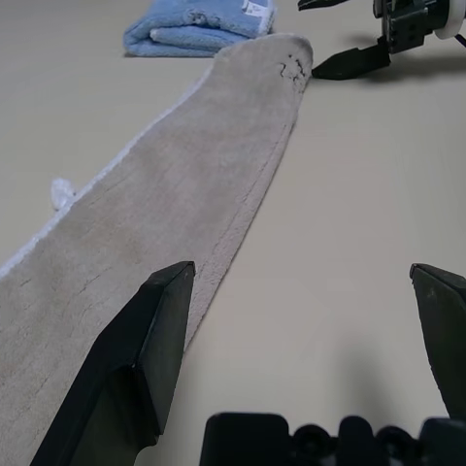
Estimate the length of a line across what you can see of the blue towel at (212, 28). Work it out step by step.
Actual span ≈ 18.1 cm
Opposite edges: (127, 28), (271, 28)
Span in pixels = 271 - 127 = 144 px
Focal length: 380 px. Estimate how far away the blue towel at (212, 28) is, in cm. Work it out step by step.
Depth = focal length × actual span / span in pixels = 380 × 18.1 / 144 = 47.8 cm
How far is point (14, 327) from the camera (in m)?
0.188
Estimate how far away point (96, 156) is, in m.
0.309
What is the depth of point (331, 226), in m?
0.240
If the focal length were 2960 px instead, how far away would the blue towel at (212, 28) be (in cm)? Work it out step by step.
Depth = focal length × actual span / span in pixels = 2960 × 18.1 / 144 = 372.1 cm
